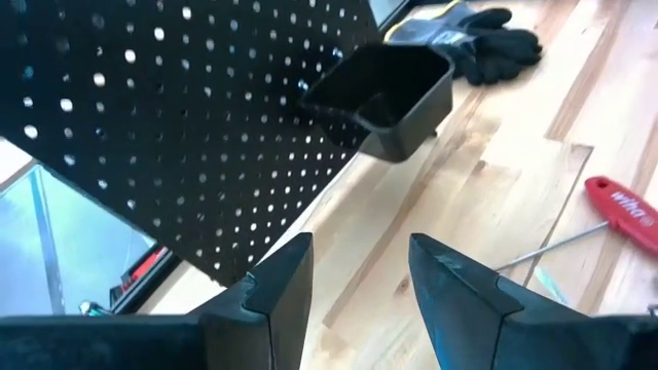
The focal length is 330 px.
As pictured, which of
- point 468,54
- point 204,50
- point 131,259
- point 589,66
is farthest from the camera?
point 131,259

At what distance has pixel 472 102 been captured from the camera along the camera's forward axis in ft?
1.320

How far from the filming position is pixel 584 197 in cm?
27.5

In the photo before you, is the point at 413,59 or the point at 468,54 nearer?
the point at 413,59

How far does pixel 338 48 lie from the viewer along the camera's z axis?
333mm

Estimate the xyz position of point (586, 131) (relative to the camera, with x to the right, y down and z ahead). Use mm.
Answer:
(243, -54, 314)

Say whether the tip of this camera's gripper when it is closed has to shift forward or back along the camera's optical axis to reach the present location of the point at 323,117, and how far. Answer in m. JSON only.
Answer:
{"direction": "forward", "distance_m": 0.182}

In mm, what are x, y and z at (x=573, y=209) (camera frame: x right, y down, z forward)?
(200, 17, 273)

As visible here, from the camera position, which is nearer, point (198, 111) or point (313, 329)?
point (198, 111)

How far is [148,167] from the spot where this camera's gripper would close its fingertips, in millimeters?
209

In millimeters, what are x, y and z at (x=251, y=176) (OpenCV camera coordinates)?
(-76, -11, 314)

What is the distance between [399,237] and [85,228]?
284.6cm

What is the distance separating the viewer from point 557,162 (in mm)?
306

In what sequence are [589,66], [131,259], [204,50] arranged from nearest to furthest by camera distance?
[204,50]
[589,66]
[131,259]

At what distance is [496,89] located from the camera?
398 millimetres

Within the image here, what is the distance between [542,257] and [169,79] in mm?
316

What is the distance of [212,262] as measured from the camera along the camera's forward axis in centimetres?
31.4

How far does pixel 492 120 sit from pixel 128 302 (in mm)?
483

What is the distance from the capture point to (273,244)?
357 millimetres

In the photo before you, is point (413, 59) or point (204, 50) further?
point (413, 59)

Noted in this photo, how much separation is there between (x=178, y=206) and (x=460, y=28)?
42.0 cm

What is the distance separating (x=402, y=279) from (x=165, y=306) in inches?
11.39

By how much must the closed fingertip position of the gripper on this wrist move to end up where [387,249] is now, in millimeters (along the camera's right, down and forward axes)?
(43, 40, 214)

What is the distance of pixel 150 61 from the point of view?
0.231 meters

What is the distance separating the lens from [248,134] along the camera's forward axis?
0.299 m

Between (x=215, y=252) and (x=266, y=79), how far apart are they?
0.547ft

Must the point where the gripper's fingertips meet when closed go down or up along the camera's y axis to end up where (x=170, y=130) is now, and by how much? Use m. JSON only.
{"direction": "up", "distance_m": 0.064}
